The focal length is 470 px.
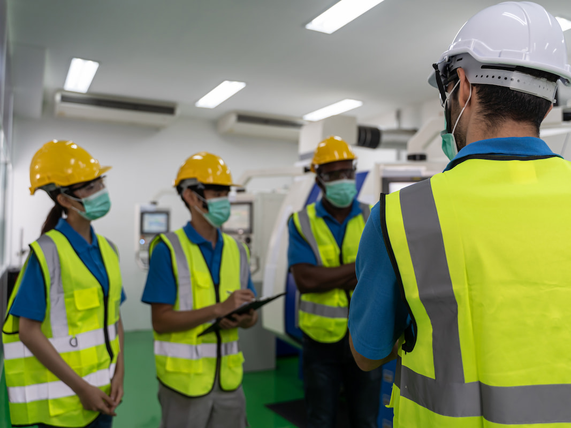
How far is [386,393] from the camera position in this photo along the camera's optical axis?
9.65 ft

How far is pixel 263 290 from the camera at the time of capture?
4460mm

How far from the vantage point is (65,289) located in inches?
69.6

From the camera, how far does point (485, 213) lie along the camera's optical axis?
0.80 metres

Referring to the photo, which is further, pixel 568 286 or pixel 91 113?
pixel 91 113

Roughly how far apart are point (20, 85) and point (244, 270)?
4.69m

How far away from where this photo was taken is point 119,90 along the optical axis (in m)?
6.40

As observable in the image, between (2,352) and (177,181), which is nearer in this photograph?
(177,181)

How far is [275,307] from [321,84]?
3084mm

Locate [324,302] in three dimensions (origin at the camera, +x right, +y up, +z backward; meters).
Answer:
(0.19, -0.44, -2.33)

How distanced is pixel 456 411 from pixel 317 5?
3.66 m

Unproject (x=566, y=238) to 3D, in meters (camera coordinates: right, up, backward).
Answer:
(0.47, -0.04, -0.78)

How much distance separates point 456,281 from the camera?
2.61 ft

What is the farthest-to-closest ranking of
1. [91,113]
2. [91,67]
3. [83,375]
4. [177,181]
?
[91,113] → [91,67] → [177,181] → [83,375]

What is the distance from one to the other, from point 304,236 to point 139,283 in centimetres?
539

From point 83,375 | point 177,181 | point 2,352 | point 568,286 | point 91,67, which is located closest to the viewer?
point 568,286

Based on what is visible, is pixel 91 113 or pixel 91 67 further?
pixel 91 113

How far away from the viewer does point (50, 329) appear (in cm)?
174

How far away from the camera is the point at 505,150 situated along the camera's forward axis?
0.86 m

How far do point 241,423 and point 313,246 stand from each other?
0.90m

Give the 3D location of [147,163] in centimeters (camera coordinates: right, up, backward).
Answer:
(-215, 78, -744)

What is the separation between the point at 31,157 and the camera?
6.73 m

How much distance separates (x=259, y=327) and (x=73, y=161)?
3192 millimetres
